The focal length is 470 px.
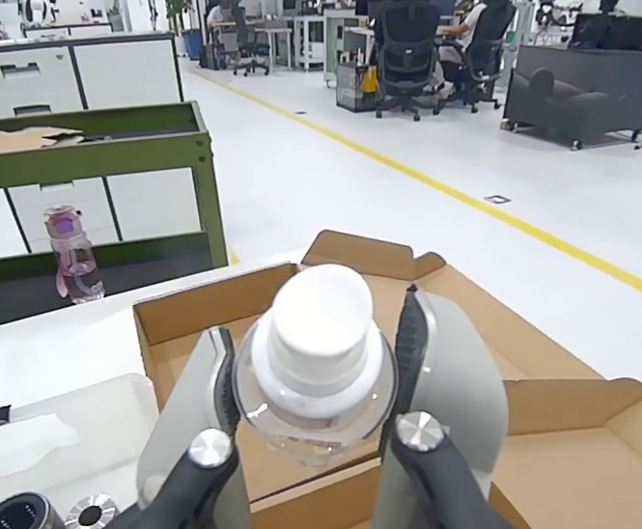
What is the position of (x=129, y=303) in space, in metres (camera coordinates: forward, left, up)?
(0.690, 0.289, -0.058)

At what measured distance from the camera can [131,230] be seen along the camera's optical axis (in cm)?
216.3

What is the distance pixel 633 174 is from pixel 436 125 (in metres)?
1.664

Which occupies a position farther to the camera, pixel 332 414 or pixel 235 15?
pixel 235 15

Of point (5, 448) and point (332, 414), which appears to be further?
point (5, 448)

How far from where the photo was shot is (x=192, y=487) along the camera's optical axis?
7.7cm

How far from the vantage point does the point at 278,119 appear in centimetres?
429.7

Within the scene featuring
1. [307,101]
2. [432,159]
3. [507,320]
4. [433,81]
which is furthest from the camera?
[307,101]

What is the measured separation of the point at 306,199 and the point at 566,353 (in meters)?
2.216

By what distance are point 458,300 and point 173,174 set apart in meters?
1.793

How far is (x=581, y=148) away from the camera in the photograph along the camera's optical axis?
137.76 inches

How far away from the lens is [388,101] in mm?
4474

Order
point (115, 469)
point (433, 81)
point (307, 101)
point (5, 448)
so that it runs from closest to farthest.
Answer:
point (5, 448) < point (115, 469) < point (433, 81) < point (307, 101)

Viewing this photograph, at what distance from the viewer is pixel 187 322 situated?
598 millimetres

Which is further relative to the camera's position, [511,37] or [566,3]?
[511,37]

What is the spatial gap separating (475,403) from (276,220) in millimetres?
2357

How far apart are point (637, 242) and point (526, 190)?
0.738 metres

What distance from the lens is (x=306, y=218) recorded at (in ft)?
7.976

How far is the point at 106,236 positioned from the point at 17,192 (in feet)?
1.212

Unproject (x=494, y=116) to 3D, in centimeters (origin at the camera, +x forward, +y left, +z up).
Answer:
(441.2, -159.4, 137.8)

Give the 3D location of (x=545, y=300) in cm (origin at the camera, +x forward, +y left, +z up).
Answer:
(169.8, -83.8, -13.0)

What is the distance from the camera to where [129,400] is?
1.351 ft

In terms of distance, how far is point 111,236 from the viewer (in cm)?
211.8
